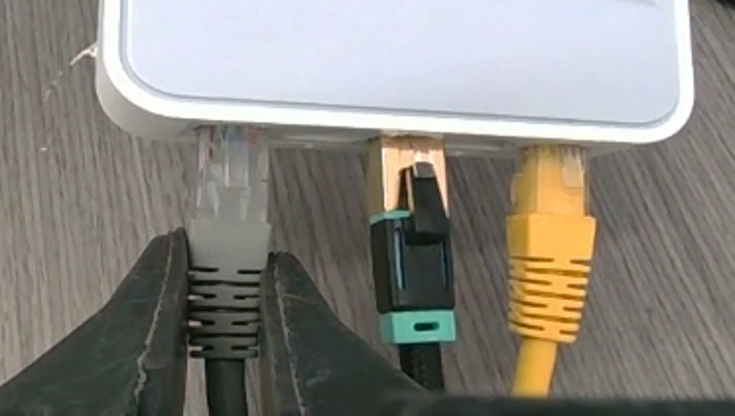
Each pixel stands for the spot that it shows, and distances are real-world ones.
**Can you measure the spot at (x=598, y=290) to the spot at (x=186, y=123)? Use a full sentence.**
The 3D distance between the spot at (x=598, y=290) and the spot at (x=186, y=123) comes to 111mm.

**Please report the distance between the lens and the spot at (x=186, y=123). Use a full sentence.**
The range from the camera to the spot at (x=186, y=123) is 132mm.

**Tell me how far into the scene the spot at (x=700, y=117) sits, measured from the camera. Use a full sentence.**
The spot at (x=700, y=117) appears at a camera distance of 227mm.

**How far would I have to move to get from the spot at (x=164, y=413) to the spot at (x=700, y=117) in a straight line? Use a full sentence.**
As the crow flies, the spot at (x=164, y=413) to the spot at (x=700, y=117) is 182mm.

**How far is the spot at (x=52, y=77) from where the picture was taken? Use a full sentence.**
The distance from the camera to the spot at (x=52, y=77) is 221mm.

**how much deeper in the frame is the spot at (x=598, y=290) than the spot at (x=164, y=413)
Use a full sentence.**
Compared with the spot at (x=164, y=413), the spot at (x=598, y=290) is farther from the lens by 120mm.

